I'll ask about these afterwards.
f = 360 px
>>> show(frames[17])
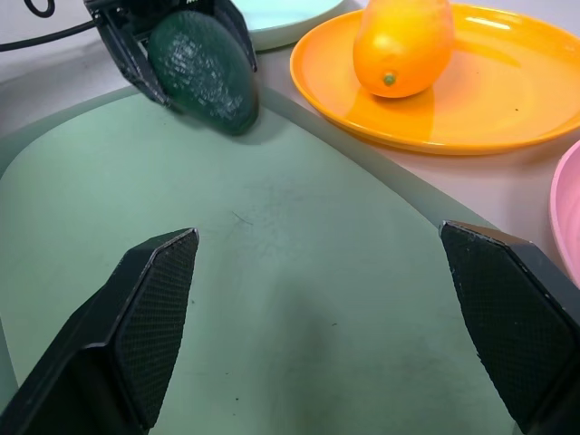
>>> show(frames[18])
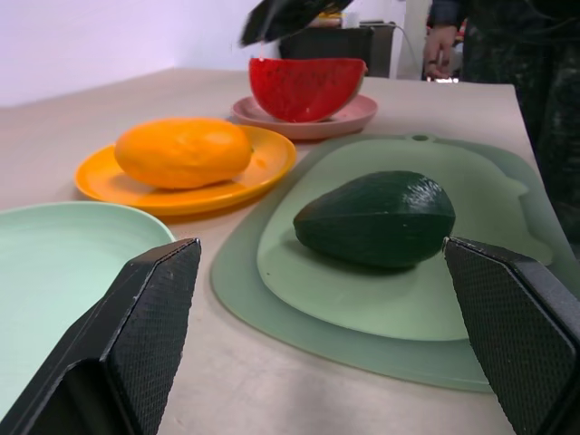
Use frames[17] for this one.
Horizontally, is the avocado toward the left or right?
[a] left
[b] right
a

